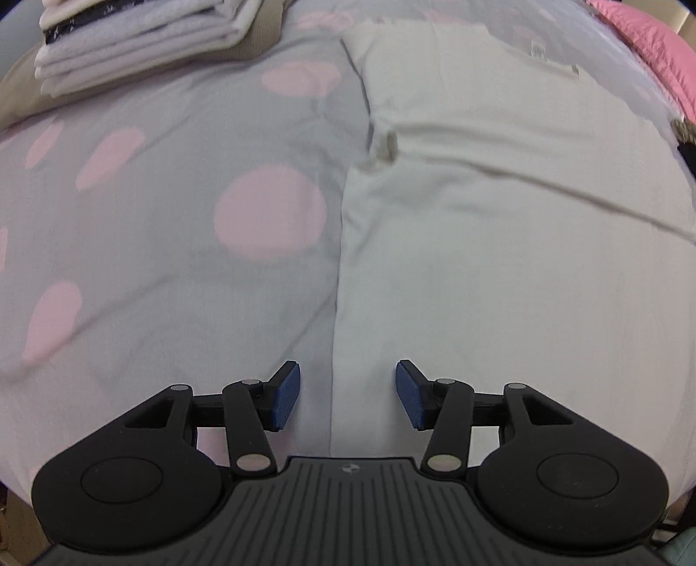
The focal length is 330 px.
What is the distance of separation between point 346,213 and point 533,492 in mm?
178

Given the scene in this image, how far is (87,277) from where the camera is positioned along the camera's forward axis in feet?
0.574

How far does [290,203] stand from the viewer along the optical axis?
0.199 meters

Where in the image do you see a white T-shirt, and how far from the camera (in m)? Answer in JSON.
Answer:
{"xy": [500, 217], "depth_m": 0.204}

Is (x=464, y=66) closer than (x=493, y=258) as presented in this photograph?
No

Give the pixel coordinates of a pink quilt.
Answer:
(651, 44)

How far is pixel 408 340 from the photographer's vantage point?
0.173m

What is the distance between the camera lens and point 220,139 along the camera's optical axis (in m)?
0.214

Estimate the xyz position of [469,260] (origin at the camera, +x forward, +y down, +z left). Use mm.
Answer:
(191, -20, -73)

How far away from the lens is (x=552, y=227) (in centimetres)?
20.7

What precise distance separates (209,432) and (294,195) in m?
0.151

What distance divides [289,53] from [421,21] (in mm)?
208

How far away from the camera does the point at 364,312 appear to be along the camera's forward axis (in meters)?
0.177

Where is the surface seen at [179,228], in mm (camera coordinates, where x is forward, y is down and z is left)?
(189, -42, 112)

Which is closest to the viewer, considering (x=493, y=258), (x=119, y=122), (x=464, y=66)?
(x=493, y=258)

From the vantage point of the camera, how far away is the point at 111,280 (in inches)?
6.90

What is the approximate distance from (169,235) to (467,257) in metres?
0.191

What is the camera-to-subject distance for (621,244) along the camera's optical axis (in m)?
0.216

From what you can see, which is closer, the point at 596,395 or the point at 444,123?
the point at 596,395
